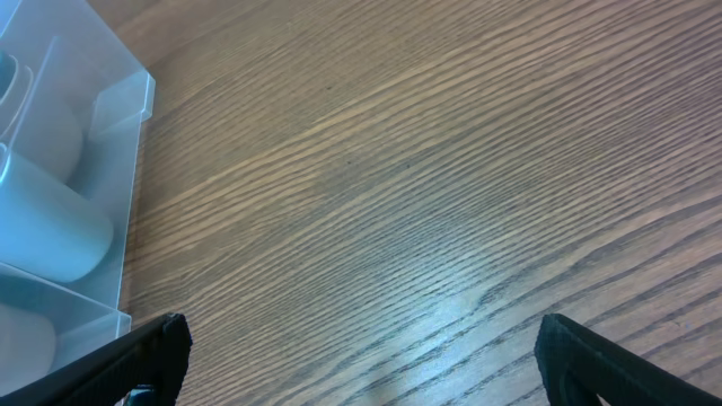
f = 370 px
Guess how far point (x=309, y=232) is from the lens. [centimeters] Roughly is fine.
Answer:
Approx. 23 centimeters
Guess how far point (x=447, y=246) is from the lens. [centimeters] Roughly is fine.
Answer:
Approx. 20 centimeters
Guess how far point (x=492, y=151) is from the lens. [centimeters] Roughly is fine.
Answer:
Approx. 21 centimeters
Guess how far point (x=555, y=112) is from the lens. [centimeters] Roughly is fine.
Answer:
Approx. 21 centimeters
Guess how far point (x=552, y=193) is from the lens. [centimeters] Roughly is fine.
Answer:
Approx. 19 centimeters
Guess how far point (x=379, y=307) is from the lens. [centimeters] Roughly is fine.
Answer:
Approx. 19 centimeters
